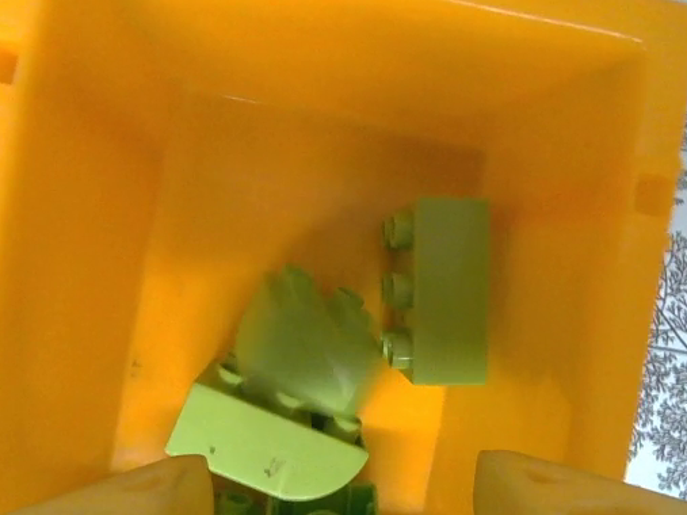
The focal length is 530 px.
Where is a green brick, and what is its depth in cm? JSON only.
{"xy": [259, 438], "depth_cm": 12.9}
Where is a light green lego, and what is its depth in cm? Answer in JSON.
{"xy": [436, 282], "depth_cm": 13.3}
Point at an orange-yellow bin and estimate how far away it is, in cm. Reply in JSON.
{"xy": [190, 121], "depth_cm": 15.8}
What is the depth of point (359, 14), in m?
0.098
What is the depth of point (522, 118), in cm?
13.0
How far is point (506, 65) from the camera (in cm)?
10.7
